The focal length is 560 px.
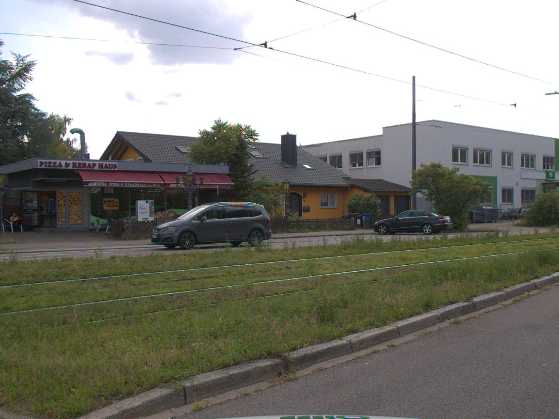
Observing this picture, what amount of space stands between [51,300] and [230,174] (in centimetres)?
2959

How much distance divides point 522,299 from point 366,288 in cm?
249

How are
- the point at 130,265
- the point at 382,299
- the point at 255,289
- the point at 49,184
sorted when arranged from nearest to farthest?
the point at 382,299 < the point at 255,289 < the point at 130,265 < the point at 49,184

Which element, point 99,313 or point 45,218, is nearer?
point 99,313

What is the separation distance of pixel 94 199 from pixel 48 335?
3720cm

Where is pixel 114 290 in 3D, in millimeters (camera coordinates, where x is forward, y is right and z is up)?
(10172, -2942, -1386)

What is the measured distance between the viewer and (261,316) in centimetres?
723

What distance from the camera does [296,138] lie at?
50242 millimetres

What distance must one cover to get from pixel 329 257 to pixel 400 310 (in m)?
9.16

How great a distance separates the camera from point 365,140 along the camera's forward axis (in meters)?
59.8

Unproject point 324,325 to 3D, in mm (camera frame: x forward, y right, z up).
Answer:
(6589, 529, -1290)

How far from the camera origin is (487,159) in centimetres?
6078

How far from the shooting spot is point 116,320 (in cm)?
731

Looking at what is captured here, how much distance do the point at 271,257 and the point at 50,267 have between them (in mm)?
5945

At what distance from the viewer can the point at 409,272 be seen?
493 inches

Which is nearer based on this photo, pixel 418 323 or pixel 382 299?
pixel 418 323

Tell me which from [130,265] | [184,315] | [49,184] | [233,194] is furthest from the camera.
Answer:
[233,194]

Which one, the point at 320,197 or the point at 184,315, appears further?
the point at 320,197

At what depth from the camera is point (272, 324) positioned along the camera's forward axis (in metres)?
6.42

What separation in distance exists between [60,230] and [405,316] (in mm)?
29135

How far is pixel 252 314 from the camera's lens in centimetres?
747

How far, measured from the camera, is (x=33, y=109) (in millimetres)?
55104

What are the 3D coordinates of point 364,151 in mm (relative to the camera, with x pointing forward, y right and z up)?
(60012, 9131, 5916)
